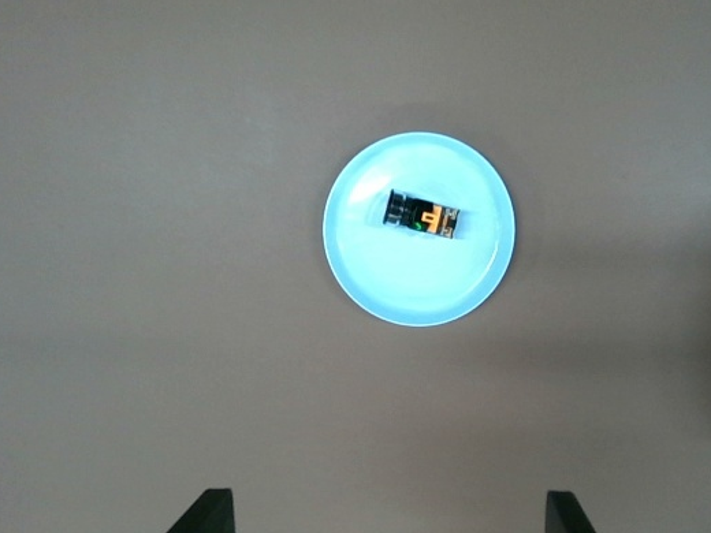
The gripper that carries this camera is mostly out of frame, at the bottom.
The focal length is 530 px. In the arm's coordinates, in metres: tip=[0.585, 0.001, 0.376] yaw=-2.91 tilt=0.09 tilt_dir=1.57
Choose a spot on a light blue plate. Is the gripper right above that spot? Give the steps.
Light blue plate: at (408, 276)
Going straight down, the gripper lands at: (420, 315)
Gap right in the image ≈ -0.011 m
Gap up in the image ≈ 0.040 m
Image right, in the arm's axes = (cos(yaw), sin(yaw)) = (cos(-2.91), sin(-2.91)) = (-0.973, -0.230)
Image up, in the arm's axes = (-sin(yaw), cos(yaw)) = (0.230, -0.973)
Move = gap right · image right + gap up · image up = -0.011 · (-0.973, -0.230) + 0.040 · (0.230, -0.973) = (0.020, -0.036) m
Target = tip + move = (0.585, 0.001) + (0.020, -0.036) = (0.605, -0.035) m
Distance to move = √(0.020² + (-0.036)²) = 0.041 m
Lined up (within 0.02 m)? 0.041 ≥ 0.02, so no
